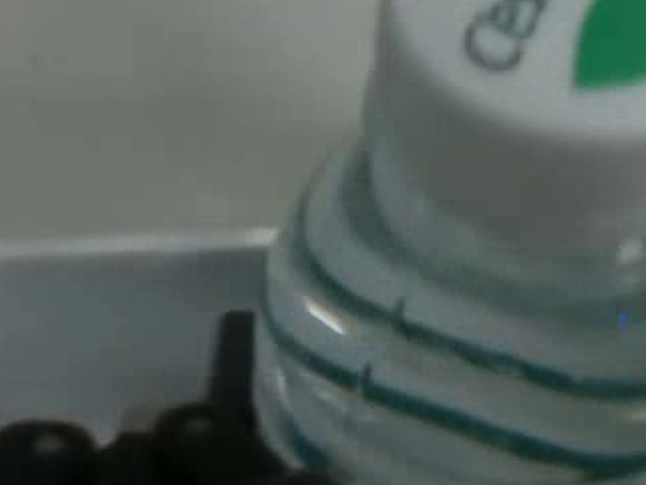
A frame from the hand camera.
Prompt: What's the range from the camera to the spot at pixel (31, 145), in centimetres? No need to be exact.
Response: 32

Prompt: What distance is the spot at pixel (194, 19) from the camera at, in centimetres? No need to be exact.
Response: 33

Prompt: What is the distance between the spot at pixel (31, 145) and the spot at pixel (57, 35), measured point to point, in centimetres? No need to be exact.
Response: 4

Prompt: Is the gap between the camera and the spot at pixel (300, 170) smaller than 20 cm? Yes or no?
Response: No

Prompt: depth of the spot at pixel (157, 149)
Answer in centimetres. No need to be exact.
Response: 32

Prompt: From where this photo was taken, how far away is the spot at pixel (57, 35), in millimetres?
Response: 330

